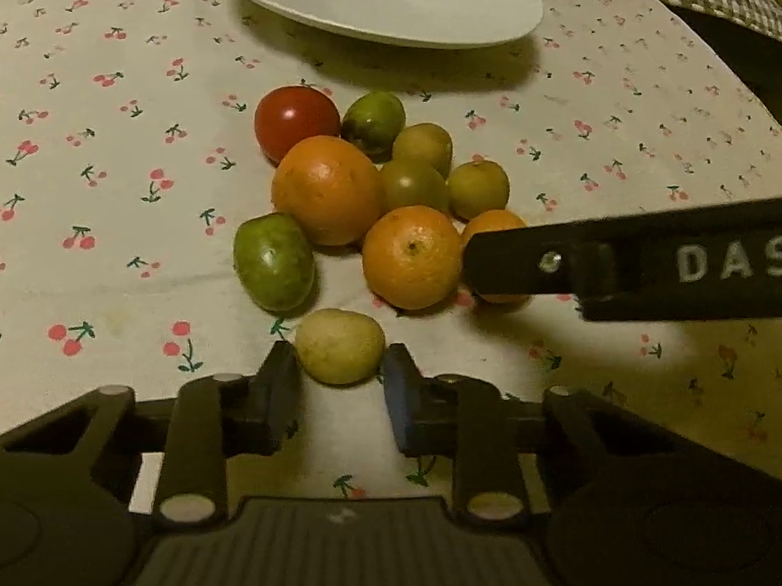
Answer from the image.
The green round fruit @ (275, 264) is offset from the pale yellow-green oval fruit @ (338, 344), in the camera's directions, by 0.020 m left, 0.023 m up and 0.017 m forward.
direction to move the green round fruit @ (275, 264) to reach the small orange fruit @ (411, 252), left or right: right
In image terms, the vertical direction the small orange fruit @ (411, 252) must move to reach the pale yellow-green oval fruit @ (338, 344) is down.
